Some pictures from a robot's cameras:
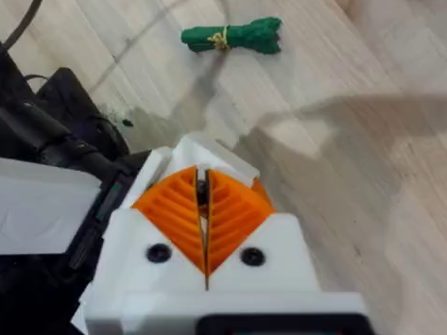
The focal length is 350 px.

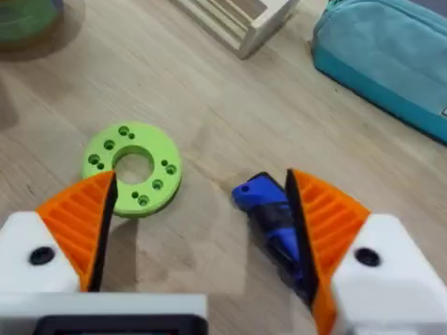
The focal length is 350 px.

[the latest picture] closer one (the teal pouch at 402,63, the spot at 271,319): the spot at 271,319
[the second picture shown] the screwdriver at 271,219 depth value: 0.308 m
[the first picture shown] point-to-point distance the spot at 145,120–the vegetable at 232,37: 0.145 m
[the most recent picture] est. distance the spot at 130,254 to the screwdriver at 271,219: 0.128 m
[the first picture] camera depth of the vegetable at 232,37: 0.350 m
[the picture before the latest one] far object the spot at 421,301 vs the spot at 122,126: the spot at 122,126
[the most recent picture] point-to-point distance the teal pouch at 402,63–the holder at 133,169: 0.305 m
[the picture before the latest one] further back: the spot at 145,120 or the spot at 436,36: the spot at 145,120
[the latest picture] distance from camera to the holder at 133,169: 0.324 m
